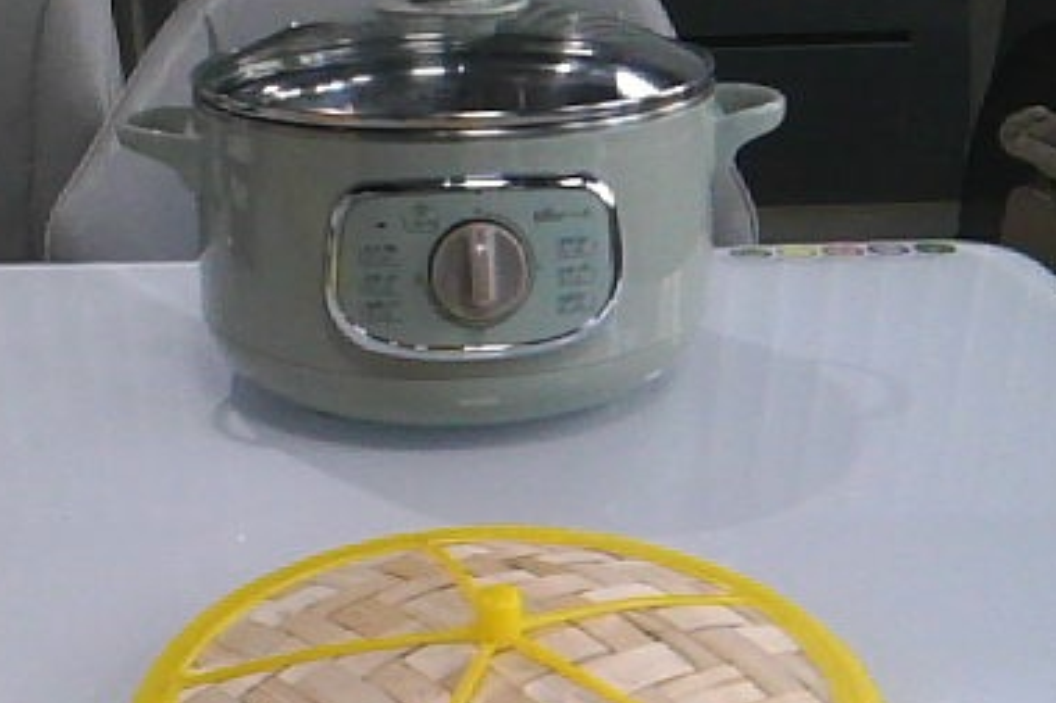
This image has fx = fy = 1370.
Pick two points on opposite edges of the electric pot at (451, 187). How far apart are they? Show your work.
Physical size ≈ 25.9 cm
Edge pixels: (203, 63), (684, 330)
Apparent size = √((684 − 203)² + (330 − 63)²) = 550 px
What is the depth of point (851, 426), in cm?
62.1
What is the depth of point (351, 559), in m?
0.476
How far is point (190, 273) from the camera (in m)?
0.844
